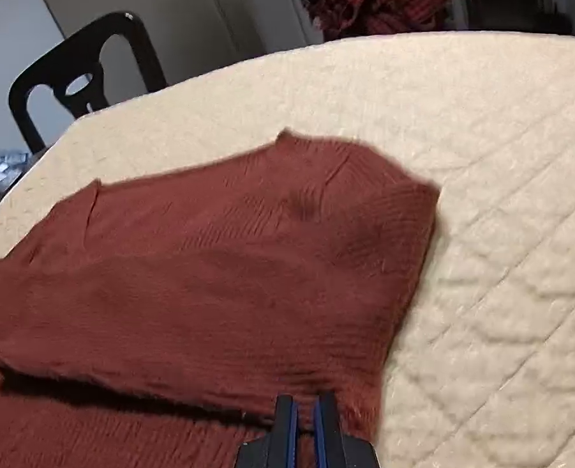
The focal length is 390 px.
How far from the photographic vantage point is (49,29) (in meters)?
0.994

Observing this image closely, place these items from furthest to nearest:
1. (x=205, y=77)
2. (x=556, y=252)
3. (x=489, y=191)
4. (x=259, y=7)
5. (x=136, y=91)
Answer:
(x=259, y=7) → (x=136, y=91) → (x=205, y=77) → (x=489, y=191) → (x=556, y=252)

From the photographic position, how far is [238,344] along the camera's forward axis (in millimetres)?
145

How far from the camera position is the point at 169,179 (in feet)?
0.957

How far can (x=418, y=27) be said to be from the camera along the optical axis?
844 millimetres

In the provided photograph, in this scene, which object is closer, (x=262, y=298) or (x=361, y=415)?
(x=361, y=415)

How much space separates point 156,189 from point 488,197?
226 millimetres

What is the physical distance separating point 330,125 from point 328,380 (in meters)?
0.208

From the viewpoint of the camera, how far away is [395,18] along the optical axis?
84.4 centimetres

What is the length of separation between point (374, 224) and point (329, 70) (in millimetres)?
274

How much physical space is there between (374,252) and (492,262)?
0.169 ft

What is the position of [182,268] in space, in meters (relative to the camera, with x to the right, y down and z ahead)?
(-0.052, 0.016, 0.192)

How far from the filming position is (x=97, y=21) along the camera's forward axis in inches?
26.58

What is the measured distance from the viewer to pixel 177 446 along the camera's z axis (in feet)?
0.410

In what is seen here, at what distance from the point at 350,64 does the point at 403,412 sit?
1.150ft

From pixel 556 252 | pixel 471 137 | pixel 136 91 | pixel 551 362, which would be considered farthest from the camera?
pixel 136 91

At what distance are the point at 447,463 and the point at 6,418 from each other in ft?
0.726

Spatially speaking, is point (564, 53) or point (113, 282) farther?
point (564, 53)

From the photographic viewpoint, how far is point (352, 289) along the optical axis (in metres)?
0.143

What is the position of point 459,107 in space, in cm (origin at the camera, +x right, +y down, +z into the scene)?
(11.9, -9.4, 25.3)

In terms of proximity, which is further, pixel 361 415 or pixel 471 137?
pixel 471 137

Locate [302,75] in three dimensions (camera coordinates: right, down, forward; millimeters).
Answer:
(14, -167, 391)

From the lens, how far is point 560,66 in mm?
276
